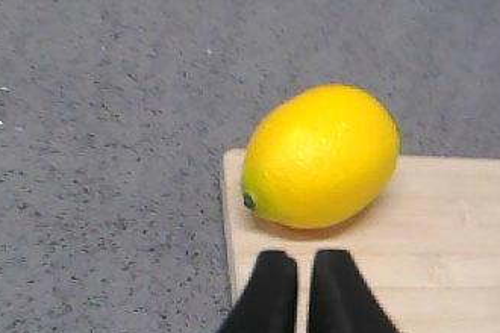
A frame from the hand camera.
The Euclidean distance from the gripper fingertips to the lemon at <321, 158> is 22.8 cm.
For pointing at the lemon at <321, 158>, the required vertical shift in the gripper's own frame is down.
